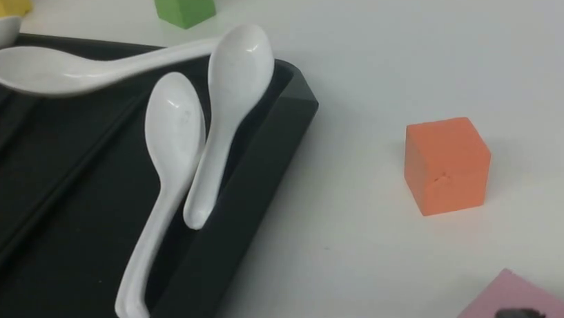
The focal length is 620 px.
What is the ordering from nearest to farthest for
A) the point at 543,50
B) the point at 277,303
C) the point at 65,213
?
the point at 277,303 → the point at 65,213 → the point at 543,50

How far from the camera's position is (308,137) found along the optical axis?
381mm

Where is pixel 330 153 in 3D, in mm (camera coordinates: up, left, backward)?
(3, -28, -365)

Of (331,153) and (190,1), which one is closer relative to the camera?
(331,153)

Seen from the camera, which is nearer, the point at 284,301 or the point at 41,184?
the point at 284,301

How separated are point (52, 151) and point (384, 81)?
21.5cm

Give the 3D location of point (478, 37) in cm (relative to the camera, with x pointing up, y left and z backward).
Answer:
(8.9, -14.4, -45.8)

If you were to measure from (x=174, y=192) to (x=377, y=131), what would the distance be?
128 mm

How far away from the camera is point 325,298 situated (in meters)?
0.276

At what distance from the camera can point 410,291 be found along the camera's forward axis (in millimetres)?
273

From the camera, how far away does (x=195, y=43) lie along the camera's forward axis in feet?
1.407

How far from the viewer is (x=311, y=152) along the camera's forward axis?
0.368m

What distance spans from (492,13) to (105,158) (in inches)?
12.16

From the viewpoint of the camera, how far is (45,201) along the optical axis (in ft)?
1.169

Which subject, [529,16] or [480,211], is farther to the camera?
[529,16]

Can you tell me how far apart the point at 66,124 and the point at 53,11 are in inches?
7.89

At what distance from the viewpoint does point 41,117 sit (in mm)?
432

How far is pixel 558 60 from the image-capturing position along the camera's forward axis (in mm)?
418

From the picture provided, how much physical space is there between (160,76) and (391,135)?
16.9cm

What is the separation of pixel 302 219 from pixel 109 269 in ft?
0.317

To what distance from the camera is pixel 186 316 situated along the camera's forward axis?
0.811ft

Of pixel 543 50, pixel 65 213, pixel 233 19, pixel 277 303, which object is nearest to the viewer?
pixel 277 303

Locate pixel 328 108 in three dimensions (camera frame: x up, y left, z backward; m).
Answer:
(0.032, -0.030, -0.404)
